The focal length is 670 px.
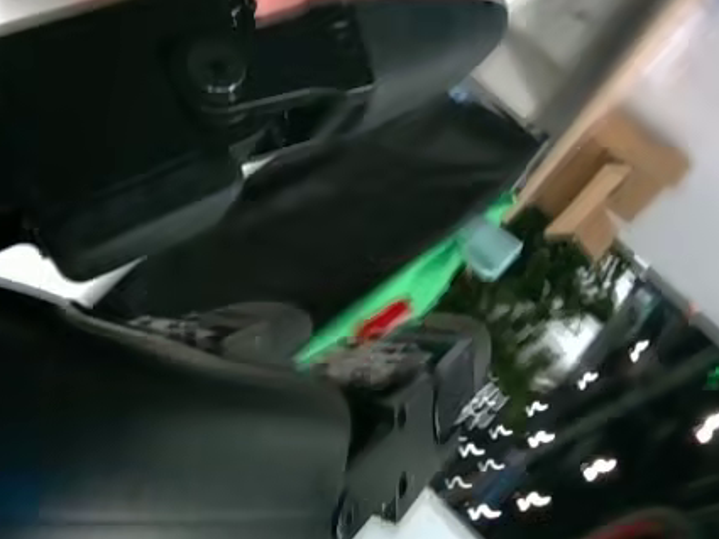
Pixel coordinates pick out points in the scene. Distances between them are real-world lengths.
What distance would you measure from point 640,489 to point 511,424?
0.993 m

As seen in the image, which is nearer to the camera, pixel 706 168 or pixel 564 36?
pixel 564 36

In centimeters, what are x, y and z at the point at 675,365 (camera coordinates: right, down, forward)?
(213.9, 65.1, 450.1)

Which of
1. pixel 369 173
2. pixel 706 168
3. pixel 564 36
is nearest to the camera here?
pixel 369 173

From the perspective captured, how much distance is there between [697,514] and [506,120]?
3.887m

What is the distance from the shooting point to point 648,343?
14.742 feet

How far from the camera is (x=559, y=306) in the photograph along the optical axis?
4002mm

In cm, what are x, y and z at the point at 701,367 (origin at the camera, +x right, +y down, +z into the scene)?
(229.0, 65.7, 445.4)

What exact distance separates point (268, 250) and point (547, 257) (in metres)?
3.059

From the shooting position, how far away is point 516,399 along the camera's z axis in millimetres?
4711

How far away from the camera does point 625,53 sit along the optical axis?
179.1 cm

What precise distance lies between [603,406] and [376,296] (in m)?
4.158

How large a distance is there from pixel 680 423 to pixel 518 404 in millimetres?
1092

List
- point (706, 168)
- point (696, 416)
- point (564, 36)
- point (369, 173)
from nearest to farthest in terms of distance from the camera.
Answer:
point (369, 173) < point (564, 36) < point (706, 168) < point (696, 416)

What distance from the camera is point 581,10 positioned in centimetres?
179.2

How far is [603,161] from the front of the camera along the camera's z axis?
2041 mm

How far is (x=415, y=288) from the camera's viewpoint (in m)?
1.097

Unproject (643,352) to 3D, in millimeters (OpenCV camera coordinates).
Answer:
(1927, 561, 4520)

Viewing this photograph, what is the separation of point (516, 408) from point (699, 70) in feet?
10.485

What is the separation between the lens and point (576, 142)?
2034mm

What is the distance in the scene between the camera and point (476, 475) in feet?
15.706

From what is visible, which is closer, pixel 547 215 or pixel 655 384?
pixel 547 215
